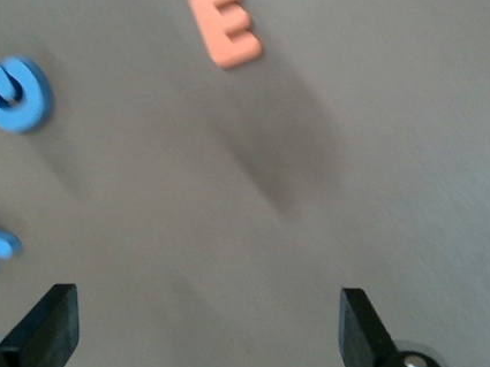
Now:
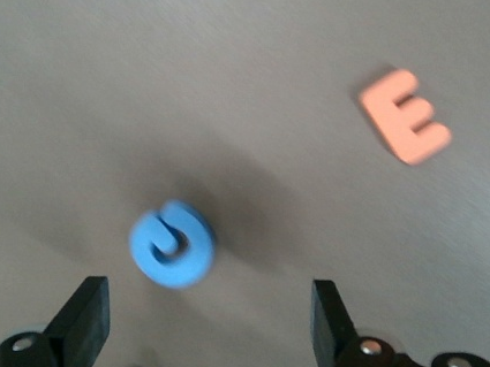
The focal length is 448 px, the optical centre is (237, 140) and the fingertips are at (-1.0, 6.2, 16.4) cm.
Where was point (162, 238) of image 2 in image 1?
[2, 85]
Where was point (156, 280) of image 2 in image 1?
out of view
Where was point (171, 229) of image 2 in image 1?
[11, 79]
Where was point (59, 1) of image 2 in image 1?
out of view
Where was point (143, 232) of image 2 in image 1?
out of view
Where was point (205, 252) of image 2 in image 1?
[36, 105]
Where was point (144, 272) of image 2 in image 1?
out of view
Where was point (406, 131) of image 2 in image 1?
[220, 34]
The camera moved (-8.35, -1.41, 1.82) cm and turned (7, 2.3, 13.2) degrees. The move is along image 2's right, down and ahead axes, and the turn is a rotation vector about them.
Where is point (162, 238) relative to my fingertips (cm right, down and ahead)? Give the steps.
Match in image 1: (2, 85)
Lens distortion: small
With the camera's turn undone = (2, 85) rotated by (-7, -2.3, -13.2) degrees = (-21, 197)
Disparity in x = -21 - 162 = -183 px
Pixels from centre = -21 - 237 = -258 px
Depth = (focal length × move right - pixels from centre × move ahead) / disparity = (448 × (-8.35) - (-258) × 1.82) / (-183) = (-3740.8 - (-469.56)) / (-183) = -3271.24 / (-183) = 17.9 cm
Right of the camera = (x - centre x) × depth / focal length = (162 - 237) × 17.9 / 448 = -3.0 cm
Down from the camera = (y - centre y) × depth / focal length = (238 - 140) × 17.9 / 448 = 3.9 cm
From the fingertips = (right, down, depth) - fingertips = (-3.0, 3.9, 17.9) - (-1.0, 6.2, 16.4) = (-2.0, -2.3, 1.5) cm
Would closing now pinch that exact spot? no
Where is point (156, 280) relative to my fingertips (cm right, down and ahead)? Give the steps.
Match in image 1: out of view, so can't triangulate
Estimated depth ≈ 17.7 cm
Right of the camera = (x - centre x) × depth / focal length = (156 - 237) × 17.7 / 448 = -3.2 cm
Down from the camera = (y - centre y) × depth / focal length = (280 - 140) × 17.7 / 448 = 5.5 cm
From the fingertips = (right, down, depth) - fingertips = (-3.2, 5.5, 17.7) - (-1.0, 6.2, 16.4) = (-2.2, -0.7, 1.3) cm
Would closing now pinch that exact spot? maybe
